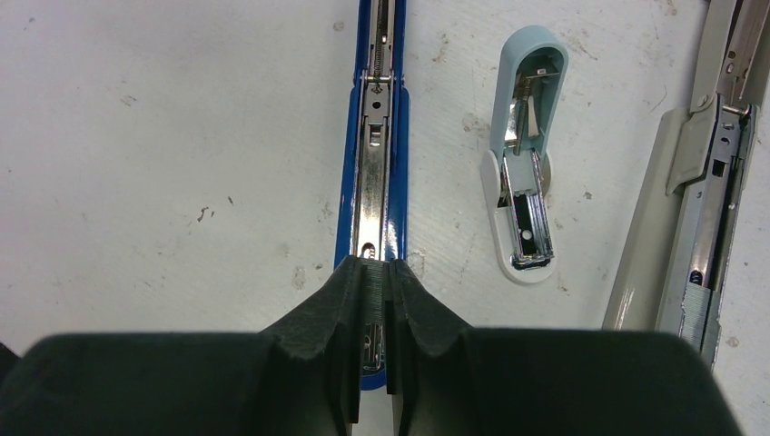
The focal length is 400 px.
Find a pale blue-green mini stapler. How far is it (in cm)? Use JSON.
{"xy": [524, 181], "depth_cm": 18.5}
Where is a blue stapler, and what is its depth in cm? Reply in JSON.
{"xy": [377, 173], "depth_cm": 17.4}
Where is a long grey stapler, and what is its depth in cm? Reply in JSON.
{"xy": [699, 210], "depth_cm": 17.2}
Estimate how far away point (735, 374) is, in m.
0.18
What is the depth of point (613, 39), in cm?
22.0
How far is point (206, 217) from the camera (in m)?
0.21
